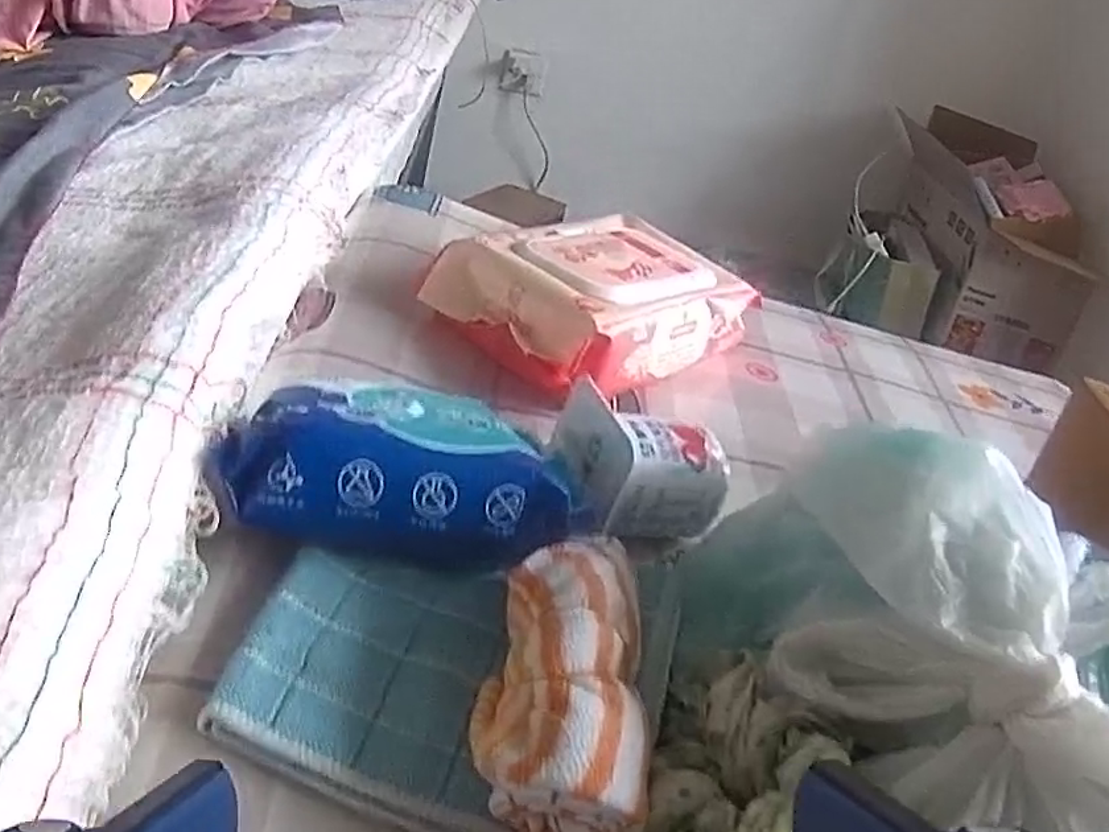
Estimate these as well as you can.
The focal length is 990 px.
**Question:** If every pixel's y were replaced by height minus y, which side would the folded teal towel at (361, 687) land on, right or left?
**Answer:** left

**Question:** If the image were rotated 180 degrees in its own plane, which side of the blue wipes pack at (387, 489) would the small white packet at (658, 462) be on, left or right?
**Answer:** left

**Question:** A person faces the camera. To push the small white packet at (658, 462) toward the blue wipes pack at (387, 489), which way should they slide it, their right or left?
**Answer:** right

